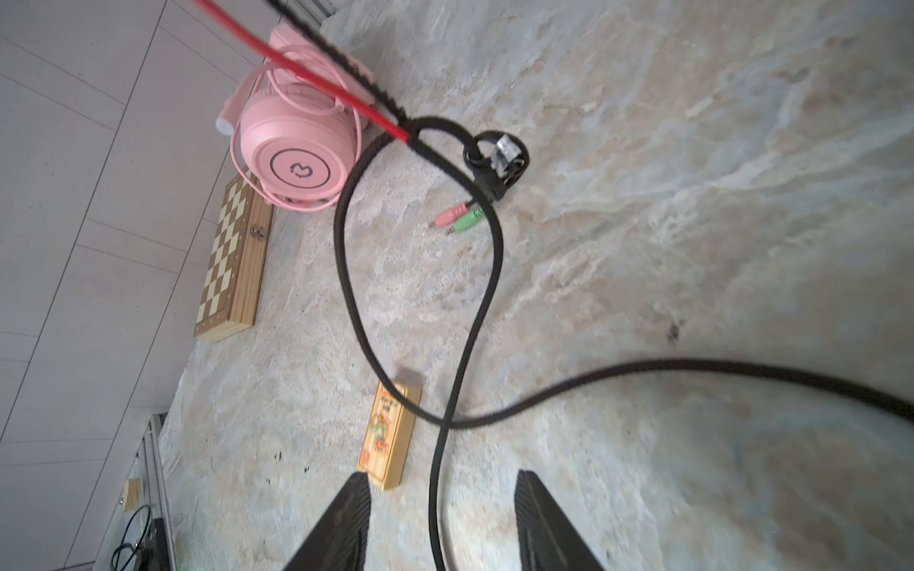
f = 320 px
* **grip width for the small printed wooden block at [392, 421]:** 30 mm
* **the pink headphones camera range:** 264 mm
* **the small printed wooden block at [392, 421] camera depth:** 205 mm
